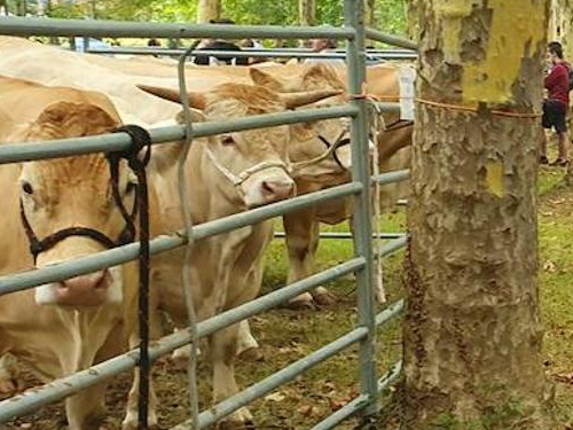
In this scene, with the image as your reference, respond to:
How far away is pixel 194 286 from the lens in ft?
21.5

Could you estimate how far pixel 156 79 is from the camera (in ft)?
25.9

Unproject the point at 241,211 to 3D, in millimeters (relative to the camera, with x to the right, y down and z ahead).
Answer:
(-235, -17, 6717)

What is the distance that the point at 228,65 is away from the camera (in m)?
9.77

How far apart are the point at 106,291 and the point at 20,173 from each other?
2.44 ft

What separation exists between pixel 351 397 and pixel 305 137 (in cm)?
202

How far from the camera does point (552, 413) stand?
5.87 metres

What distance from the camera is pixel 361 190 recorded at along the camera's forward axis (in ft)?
20.2

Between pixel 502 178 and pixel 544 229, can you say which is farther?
pixel 544 229

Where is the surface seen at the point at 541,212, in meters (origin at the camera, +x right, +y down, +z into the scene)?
(2.93, -0.03, 14.29)

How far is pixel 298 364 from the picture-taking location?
5593 millimetres

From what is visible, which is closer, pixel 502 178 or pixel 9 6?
pixel 502 178

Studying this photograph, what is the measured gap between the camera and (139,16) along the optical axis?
57.7 m

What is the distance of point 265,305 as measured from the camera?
534 cm

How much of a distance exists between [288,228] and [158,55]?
1.90m

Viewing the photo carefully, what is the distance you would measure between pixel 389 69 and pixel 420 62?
518 centimetres

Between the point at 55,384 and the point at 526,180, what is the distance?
2.46 meters

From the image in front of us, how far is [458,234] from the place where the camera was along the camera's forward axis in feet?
18.4

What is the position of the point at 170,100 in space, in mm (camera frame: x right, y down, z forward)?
(-569, -566, 6351)

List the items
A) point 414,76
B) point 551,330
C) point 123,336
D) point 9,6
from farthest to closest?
point 9,6, point 551,330, point 414,76, point 123,336

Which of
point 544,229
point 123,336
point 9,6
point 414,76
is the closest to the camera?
point 123,336

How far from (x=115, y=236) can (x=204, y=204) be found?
6.36 ft
